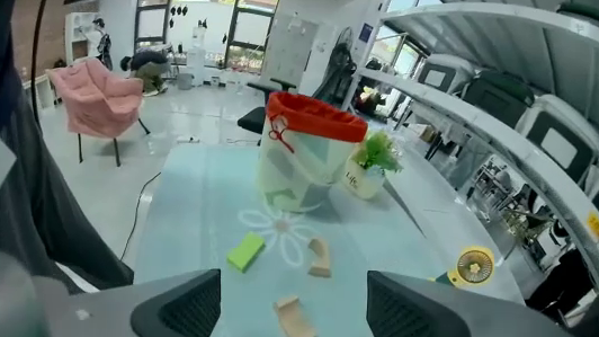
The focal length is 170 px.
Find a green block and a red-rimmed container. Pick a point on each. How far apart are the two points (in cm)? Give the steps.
Green block: pixel (244, 253), depth ≈ 23.7 cm
Red-rimmed container: pixel (313, 148), depth ≈ 25.0 cm
Difference in the image plane ≈ 18.8 cm
Depth difference = 25.0 − 23.7 = 1.3 cm
Straight-line distance = √(difference in the image plane² + depth difference²) = √(18.8² + 1.3²) = 18.8 cm
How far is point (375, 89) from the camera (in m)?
3.814
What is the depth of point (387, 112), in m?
4.379
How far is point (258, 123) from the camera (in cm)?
110.5
